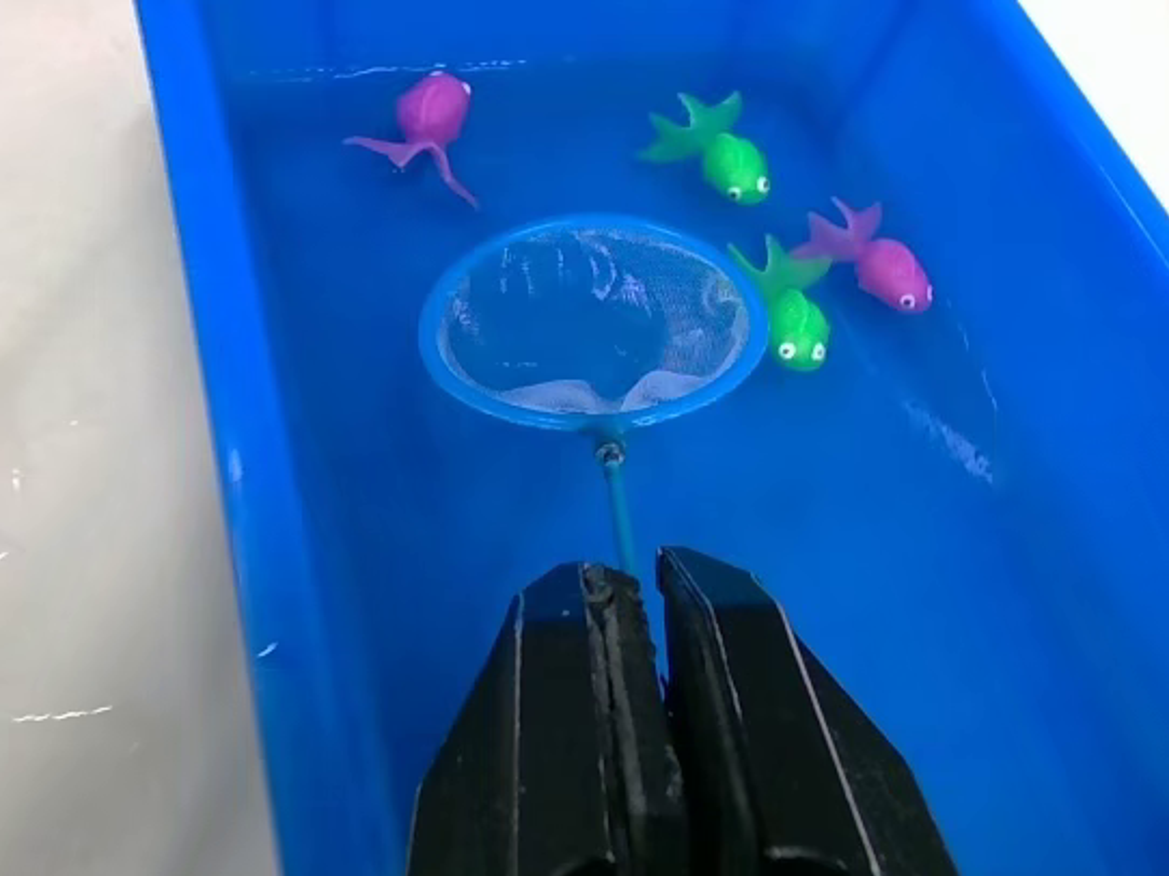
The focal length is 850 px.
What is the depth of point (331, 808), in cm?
9.3
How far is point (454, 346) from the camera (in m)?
0.17
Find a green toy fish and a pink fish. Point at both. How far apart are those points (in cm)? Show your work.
Green toy fish: pixel (801, 333), depth ~ 19.9 cm
Pink fish: pixel (891, 275), depth ~ 21.4 cm
Difference in the image plane ~ 3.3 cm
Depth difference = 21.4 - 19.9 = 1.5 cm
Distance = sqrt(difference in the image plane**2 + depth difference**2) = sqrt(3.3**2 + 1.5**2) = 3.6 cm
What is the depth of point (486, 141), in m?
0.22
